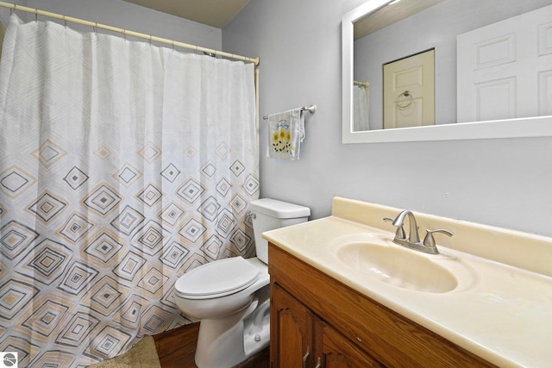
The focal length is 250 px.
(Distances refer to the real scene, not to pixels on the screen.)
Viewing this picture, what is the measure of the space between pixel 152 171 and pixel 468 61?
164 cm

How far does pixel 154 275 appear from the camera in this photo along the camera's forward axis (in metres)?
1.60

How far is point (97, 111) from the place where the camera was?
1399 millimetres

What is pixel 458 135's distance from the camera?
839 mm

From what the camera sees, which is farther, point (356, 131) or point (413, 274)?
point (356, 131)

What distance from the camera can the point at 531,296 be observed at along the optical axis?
58 cm

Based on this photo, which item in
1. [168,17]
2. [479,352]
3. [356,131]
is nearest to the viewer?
[479,352]

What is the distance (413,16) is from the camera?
38.3 inches

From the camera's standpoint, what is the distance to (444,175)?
900 millimetres

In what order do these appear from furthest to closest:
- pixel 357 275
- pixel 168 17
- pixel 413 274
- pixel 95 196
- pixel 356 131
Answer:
1. pixel 168 17
2. pixel 95 196
3. pixel 356 131
4. pixel 413 274
5. pixel 357 275

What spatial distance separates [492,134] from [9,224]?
2.10 metres

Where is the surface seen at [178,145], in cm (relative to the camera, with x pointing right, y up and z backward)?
(-64, 26, -163)

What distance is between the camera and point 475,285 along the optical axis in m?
0.63

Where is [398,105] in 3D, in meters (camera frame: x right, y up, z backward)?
(0.52, 0.33, -1.03)

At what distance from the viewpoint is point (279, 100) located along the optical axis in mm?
1722

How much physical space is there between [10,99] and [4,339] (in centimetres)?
120

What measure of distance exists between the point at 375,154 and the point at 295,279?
0.66 m

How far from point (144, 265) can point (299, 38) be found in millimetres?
1730

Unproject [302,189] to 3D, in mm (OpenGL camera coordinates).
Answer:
(166, -33, -1552)

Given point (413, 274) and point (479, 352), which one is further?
point (413, 274)

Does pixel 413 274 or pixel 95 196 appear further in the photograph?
pixel 95 196

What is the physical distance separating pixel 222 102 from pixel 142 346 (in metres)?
1.68

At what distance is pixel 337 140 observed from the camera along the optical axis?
130 centimetres
